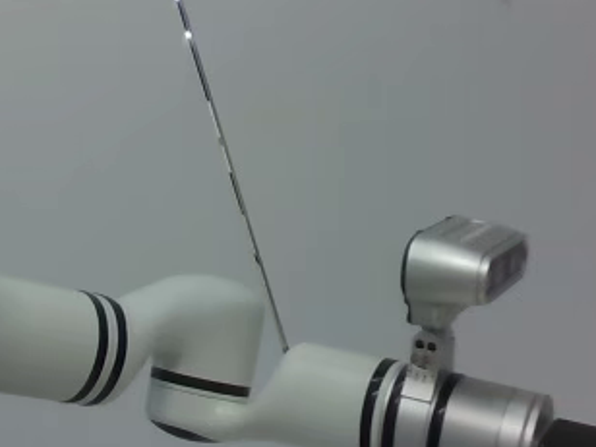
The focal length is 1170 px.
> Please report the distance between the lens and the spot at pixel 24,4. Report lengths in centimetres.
Roughly 87.3 centimetres from the viewpoint.
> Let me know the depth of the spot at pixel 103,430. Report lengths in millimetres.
882 millimetres.
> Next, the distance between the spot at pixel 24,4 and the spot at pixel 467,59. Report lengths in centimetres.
Just about 35.3 centimetres.
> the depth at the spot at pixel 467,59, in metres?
Roughly 0.950 metres.
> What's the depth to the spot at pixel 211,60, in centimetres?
It's about 90.6 centimetres away.
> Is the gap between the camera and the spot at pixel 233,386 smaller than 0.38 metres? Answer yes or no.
No
